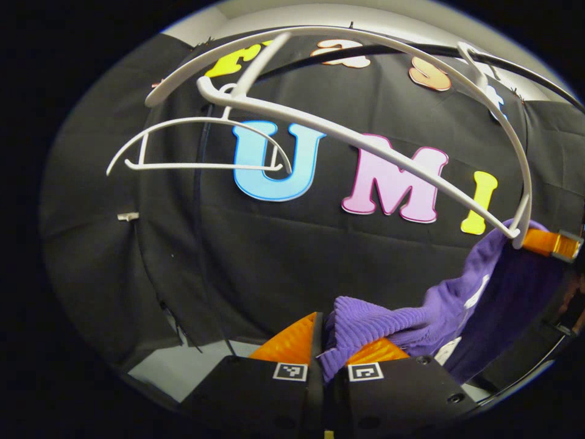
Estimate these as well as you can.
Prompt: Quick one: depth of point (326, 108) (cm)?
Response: 55.5 cm.

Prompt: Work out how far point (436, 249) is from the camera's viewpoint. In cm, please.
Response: 52.5 cm.

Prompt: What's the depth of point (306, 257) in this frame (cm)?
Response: 64.2 cm.

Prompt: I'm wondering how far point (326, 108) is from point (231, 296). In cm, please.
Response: 91.5 cm.

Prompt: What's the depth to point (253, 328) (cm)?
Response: 81.7 cm.

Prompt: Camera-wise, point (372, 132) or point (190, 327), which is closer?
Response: Point (372, 132).

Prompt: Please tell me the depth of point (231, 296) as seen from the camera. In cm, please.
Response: 77.6 cm.

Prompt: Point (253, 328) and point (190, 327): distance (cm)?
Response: 42.3 cm.

